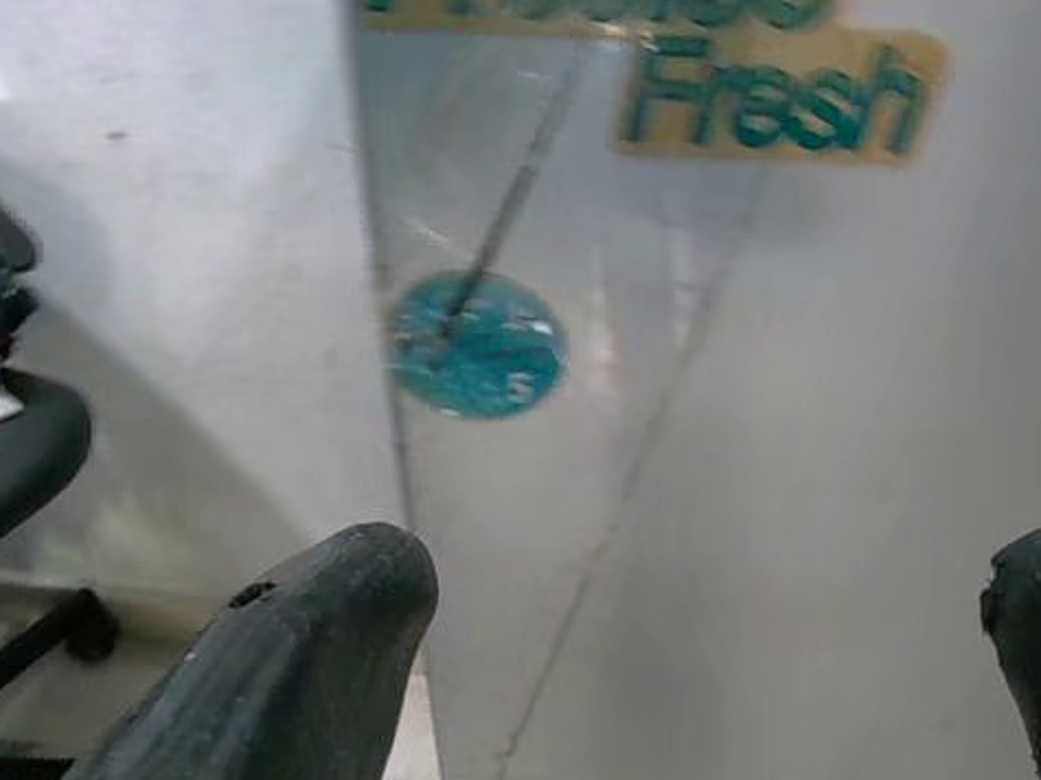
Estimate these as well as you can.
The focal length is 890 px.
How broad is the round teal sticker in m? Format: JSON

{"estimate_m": 0.072}

